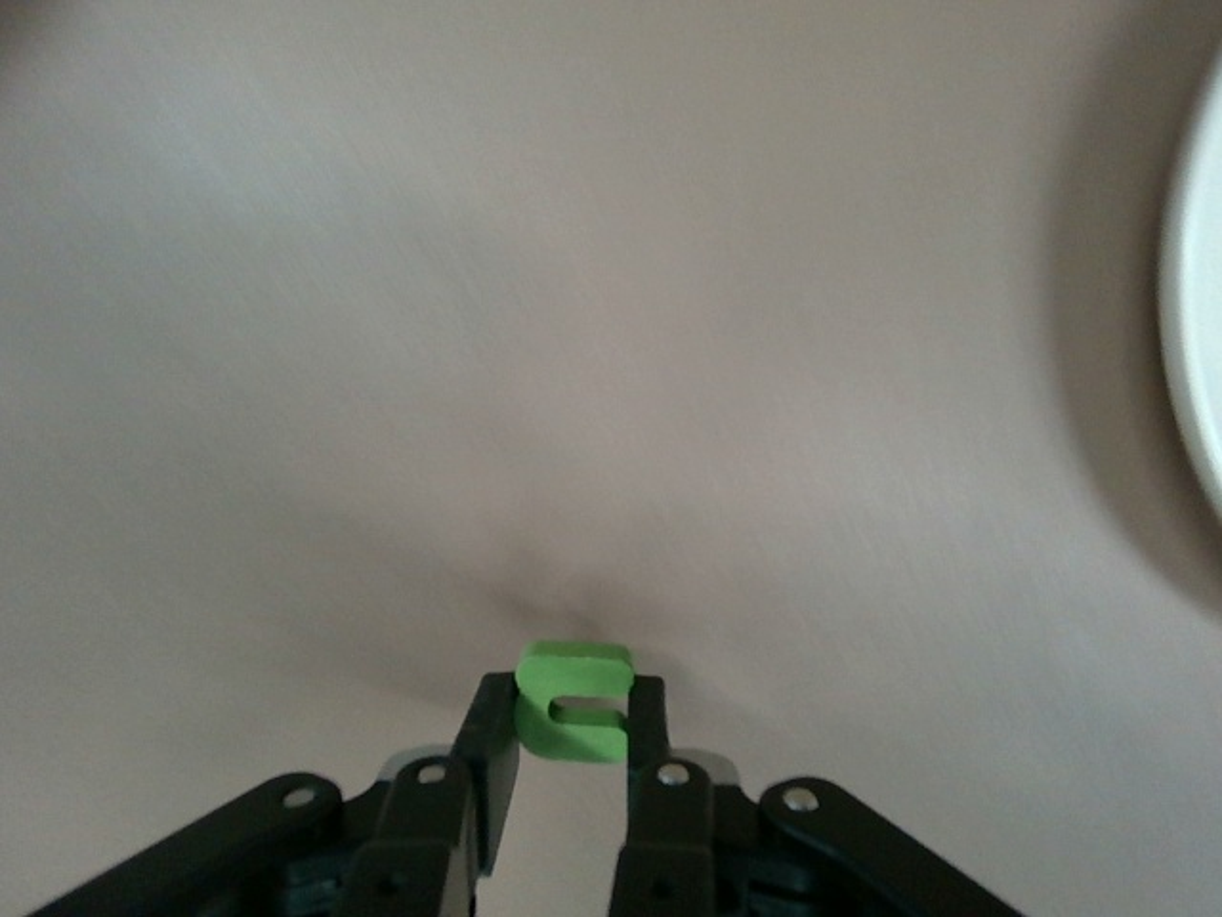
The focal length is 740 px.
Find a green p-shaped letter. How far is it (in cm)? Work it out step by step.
Position in the image: (554, 669)
Opposite edges: (574, 642), (574, 759)
Apparent size = 759 - 642 = 117 px
True size ≈ 2.4 cm
Depth = focal length × true size / apparent size = 740 × 2.4 / 117 = 15.2 cm
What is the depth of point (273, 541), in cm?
17.5
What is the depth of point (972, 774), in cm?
17.9
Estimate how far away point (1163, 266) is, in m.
0.162
